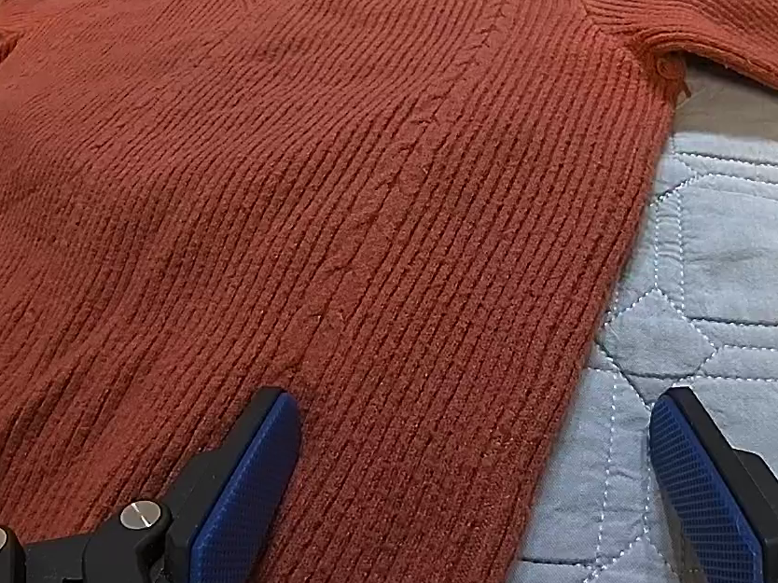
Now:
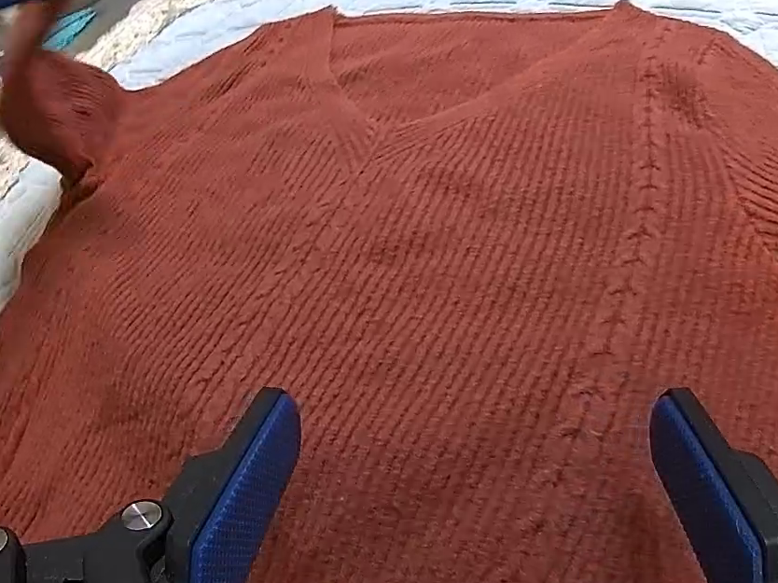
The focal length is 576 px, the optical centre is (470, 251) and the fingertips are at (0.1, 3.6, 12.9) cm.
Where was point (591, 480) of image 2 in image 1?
[424, 182]
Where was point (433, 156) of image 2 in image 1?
out of view
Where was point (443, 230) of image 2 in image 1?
[318, 36]
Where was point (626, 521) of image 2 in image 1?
[457, 216]
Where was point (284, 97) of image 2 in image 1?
out of view
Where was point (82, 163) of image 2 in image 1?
[9, 34]
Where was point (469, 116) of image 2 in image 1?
out of view
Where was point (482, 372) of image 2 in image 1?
[335, 112]
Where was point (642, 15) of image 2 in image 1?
out of view
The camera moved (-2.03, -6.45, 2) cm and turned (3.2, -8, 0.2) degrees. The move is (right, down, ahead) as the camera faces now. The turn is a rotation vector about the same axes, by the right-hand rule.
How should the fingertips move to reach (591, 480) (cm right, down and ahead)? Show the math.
Match in image 1: (424, 182)
Lens distortion: large, but it mostly cancels out here
Corrected for the turn = (424, 182) rotated by (-3.2, 8, -0.2) degrees = (504, 215)
Disparity in y = 215 - 480 = -265 px
Pixels from centre = 215 - 251 = -36 px
Depth = (focal length × move down - pixels from centre × move ahead) / disparity = (576 × (-6.45) - (-36) × 2) / (-265) = (-3715.2 - (-72)) / (-265) = -3643.2 / (-265) = 13.7 cm
Right of the camera ≈ 3.1 cm
Down from the camera ≈ 5.9 cm
Offset = (right, down, depth) - fingertips = (3.1, 5.9, 13.7) - (0.1, 3.6, 12.9) = (3.0, 2.3, 0.8) cm
Would the fingertips close on that exact spot? no
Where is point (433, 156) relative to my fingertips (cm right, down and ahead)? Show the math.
Match in image 1: out of view, so can't triangulate
Depth ≈ 22.5 cm
Right of the camera = (x - centre x) × depth / focal length = (433 - 470) × 22.5 / 576 = -1.4 cm
Down from the camera = (y - centre y) × depth / focal length = (156 - 251) × 22.5 / 576 = -3.7 cm
Offset = (right, down, depth) - fingertips = (-1.4, -3.7, 22.5) - (0.1, 3.6, 12.9) = (-1.5, -7.3, 9.6) cm
Would the fingertips close on that exact spot? no
